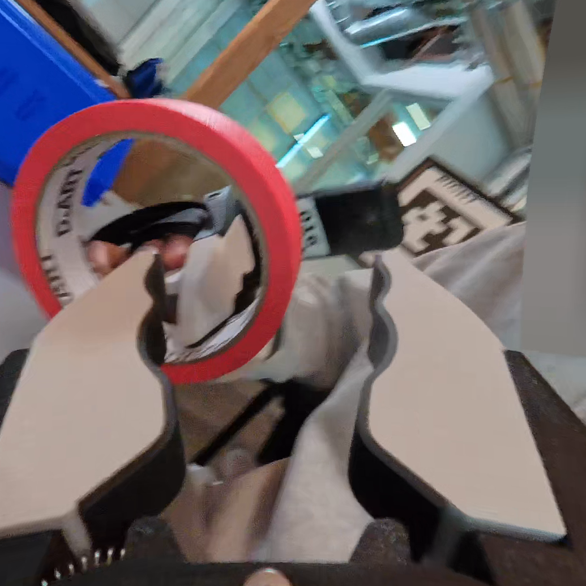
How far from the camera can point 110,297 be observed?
0.10m

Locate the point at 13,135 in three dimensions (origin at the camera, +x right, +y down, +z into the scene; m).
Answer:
(-0.217, -0.122, 0.343)

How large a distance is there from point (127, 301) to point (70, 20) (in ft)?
5.59

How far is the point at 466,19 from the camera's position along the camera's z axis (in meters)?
2.66

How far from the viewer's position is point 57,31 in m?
1.37

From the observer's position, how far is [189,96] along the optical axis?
8.851ft

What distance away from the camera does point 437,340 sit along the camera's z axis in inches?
3.71

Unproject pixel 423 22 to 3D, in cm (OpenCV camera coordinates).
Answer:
(93.7, -196.9, 334.0)

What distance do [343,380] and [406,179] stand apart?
70.2cm

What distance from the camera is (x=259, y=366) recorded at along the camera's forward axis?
0.41 m

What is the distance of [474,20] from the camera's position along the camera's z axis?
103.91 inches

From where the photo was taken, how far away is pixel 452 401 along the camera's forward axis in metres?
0.08

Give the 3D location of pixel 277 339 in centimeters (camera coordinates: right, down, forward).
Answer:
(-0.9, 2.6, 25.0)

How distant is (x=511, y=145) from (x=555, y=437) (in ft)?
12.59

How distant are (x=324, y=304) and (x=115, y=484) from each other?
38.5 cm

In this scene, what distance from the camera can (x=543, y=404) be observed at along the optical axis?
0.264 feet
